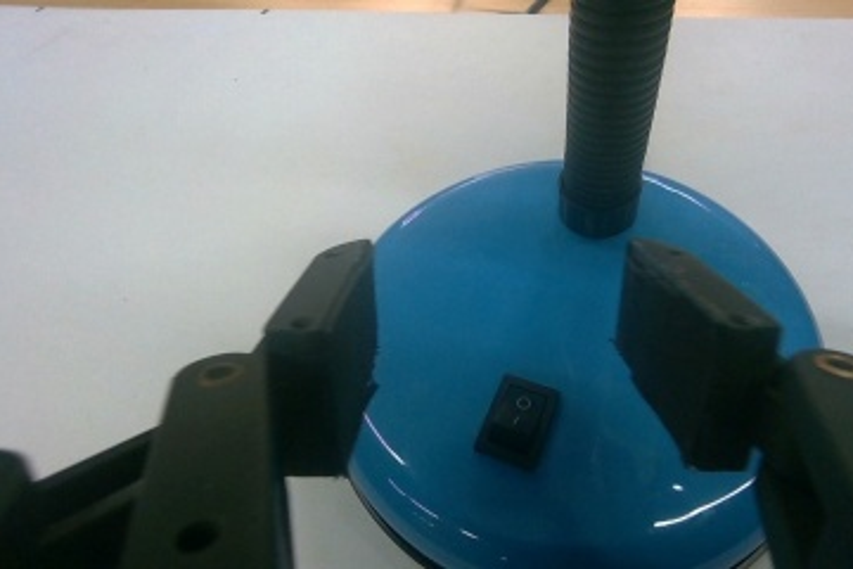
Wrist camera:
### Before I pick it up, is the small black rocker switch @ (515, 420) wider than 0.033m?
nope

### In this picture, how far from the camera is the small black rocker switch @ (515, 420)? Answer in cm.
It's roughly 12.5cm from the lens.

